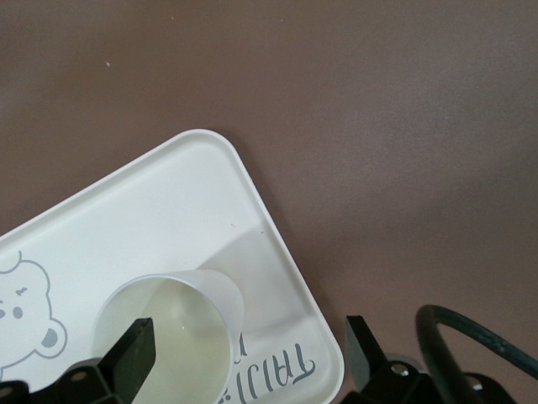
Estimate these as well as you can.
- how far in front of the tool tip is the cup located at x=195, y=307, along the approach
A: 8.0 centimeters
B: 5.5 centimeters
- A
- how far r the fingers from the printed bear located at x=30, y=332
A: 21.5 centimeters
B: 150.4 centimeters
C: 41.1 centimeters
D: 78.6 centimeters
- A
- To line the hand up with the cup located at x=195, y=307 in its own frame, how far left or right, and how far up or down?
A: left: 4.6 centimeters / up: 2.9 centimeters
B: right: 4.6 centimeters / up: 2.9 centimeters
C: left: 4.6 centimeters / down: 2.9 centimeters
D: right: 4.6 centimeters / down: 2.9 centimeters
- C
